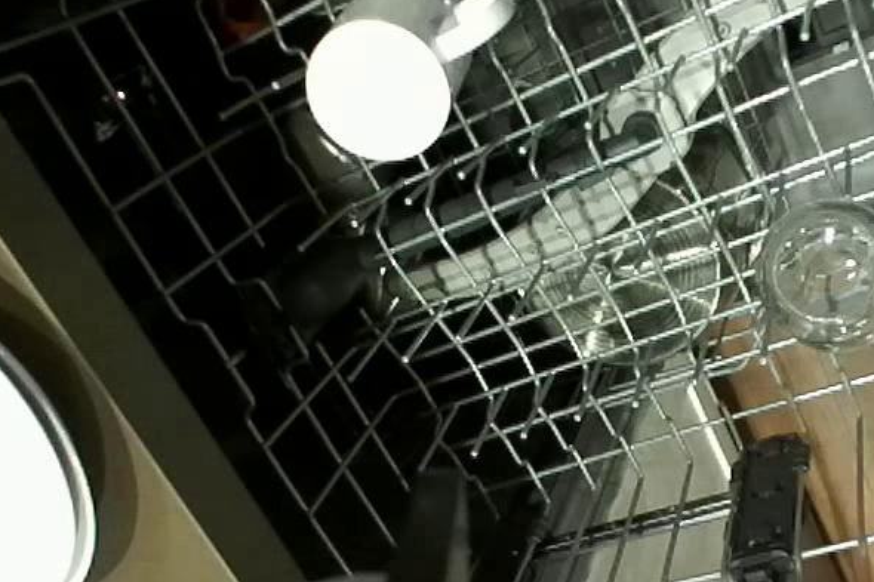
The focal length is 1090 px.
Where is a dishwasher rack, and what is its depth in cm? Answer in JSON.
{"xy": [144, 8], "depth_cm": 71.0}
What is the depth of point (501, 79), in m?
0.711
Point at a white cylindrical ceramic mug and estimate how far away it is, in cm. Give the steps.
Location: (387, 67)
Opposite edges: (339, 17), (455, 88)
Span in pixels = √((455 - 339)² + (88 - 17)²) = 136 px
Physical span ≈ 7.2 cm
Distance from the camera = focal length × physical span / span in pixels = 1090 × 7.2 / 136 = 57.7 cm
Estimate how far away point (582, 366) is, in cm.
78.9
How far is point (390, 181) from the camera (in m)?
0.759
